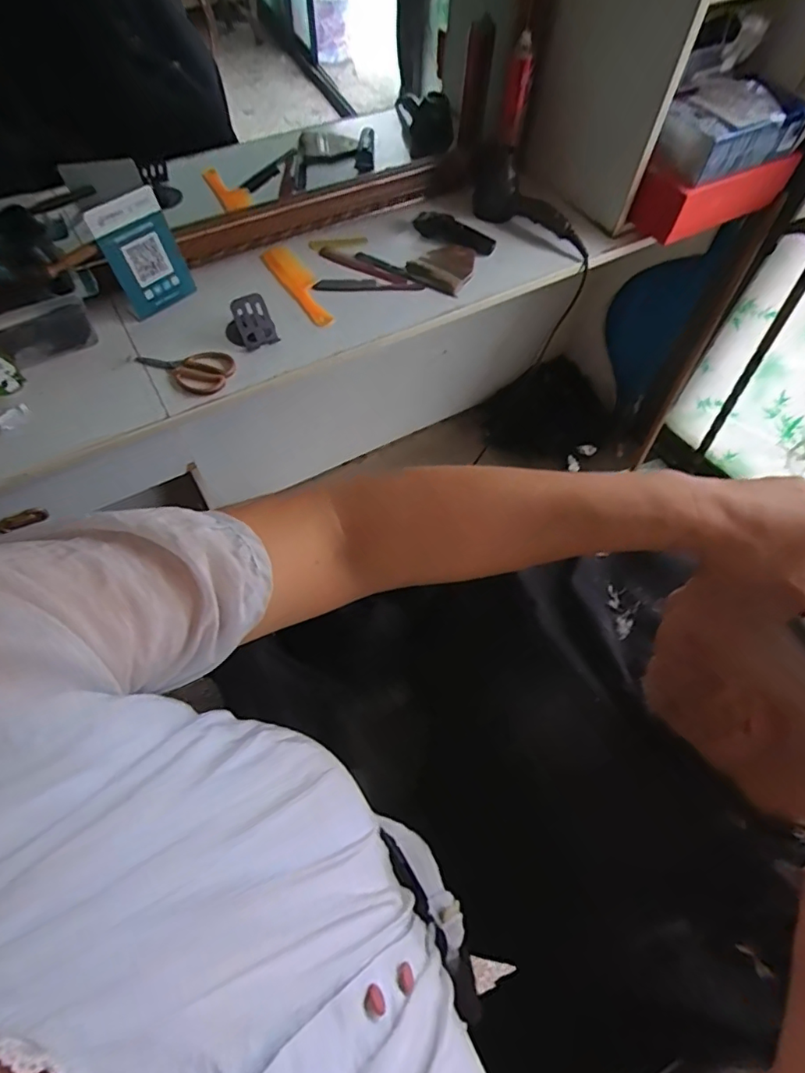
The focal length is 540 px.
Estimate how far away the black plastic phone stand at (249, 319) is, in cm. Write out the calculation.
Endpoints: (239, 297), (257, 349)
True size: about 9.3 cm
Size in the image = sqrt((257 - 239)^2 + (349 - 297)^2) = 55 px
Depth = focal length * true size / size in the image = 540 * 9.3 / 55 = 91.3 cm
